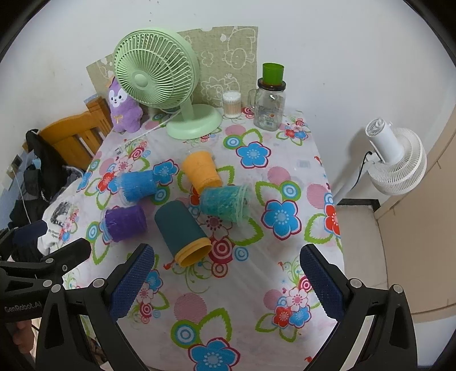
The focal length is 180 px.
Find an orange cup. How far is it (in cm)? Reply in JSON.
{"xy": [198, 165], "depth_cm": 34.0}
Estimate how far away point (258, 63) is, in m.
0.412
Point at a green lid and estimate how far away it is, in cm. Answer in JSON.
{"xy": [273, 71], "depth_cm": 32.4}
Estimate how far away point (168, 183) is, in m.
0.389
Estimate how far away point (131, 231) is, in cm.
29.5
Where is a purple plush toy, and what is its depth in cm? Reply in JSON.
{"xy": [125, 110], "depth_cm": 45.4}
